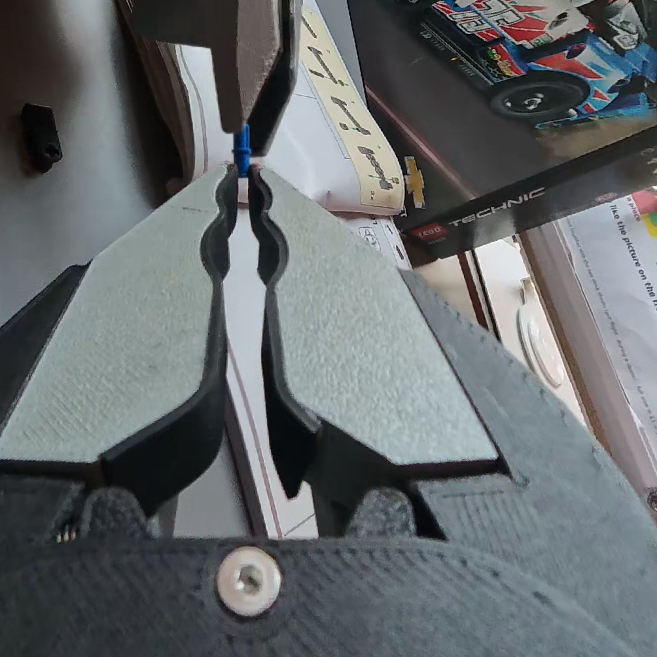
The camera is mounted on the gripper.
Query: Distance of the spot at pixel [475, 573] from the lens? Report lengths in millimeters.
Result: 59 millimeters
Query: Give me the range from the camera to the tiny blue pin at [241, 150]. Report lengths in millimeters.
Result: 136 millimeters
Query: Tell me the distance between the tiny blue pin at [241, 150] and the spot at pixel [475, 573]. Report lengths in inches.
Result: 4.4 inches
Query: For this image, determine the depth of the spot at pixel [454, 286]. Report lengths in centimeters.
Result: 42.4 centimeters
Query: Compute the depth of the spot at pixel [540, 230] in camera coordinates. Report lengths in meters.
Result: 0.388 meters
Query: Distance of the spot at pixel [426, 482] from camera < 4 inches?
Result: yes
